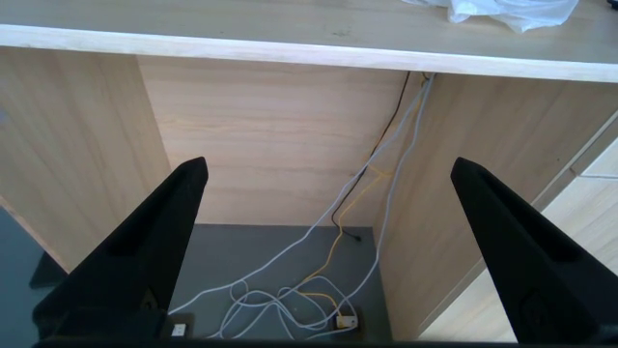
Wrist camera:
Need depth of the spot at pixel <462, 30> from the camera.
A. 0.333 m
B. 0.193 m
A.

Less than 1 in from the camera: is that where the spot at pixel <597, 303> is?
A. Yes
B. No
B.

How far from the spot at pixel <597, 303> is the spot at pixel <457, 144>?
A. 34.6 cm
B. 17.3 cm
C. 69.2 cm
C.

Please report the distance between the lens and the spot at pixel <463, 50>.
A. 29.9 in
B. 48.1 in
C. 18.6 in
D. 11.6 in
D.

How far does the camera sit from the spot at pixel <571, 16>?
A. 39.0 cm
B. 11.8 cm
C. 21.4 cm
A.

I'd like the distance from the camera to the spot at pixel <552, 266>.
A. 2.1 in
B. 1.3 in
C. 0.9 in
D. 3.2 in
D.

